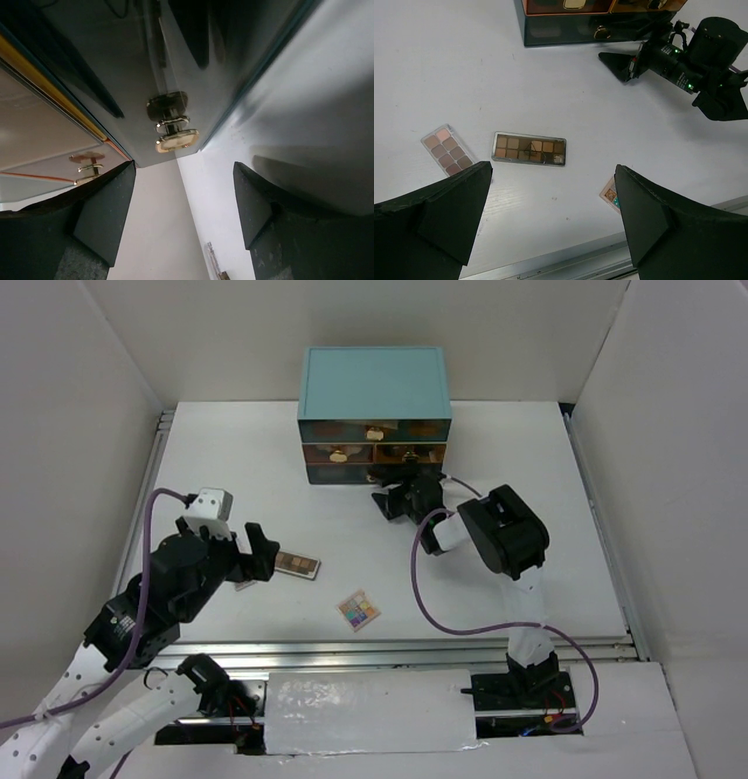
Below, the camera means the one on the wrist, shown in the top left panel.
* **forward reach from the gripper tips to the gold drawer knob at <175, 140> (inches):** 0.3
